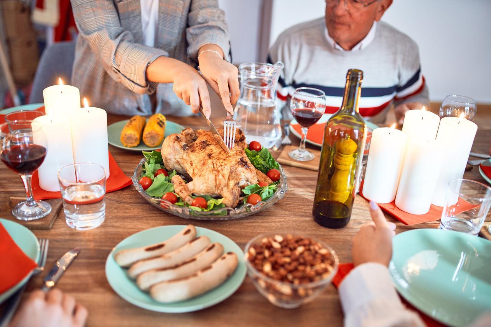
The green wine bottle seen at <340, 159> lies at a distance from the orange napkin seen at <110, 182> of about fifty centimetres.
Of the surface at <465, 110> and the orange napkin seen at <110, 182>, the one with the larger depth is the surface at <465, 110>.
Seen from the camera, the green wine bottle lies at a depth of one hundred fifteen centimetres.
